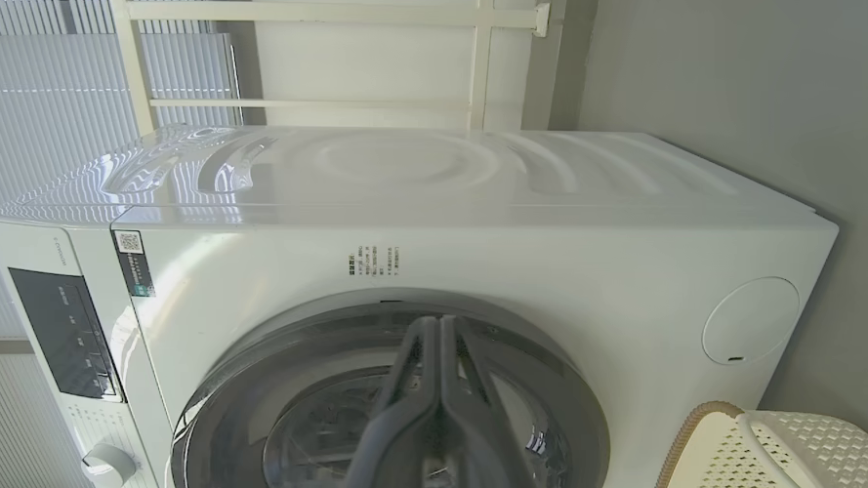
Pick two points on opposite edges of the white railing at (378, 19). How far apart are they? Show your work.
Physical size ≈ 74.8 cm
Endpoints: (113, 19), (547, 19)
Size in the image = 547 − 113 = 434 px
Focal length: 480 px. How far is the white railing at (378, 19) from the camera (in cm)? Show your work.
Distance = focal length × physical size / size in the image = 480 × 74.8 / 434 = 82.7 cm
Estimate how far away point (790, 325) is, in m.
0.468
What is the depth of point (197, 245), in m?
0.395
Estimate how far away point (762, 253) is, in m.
0.422
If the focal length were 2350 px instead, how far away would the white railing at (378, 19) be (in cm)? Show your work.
Distance = focal length × physical size / size in the image = 2350 × 74.8 / 434 = 405.0 cm
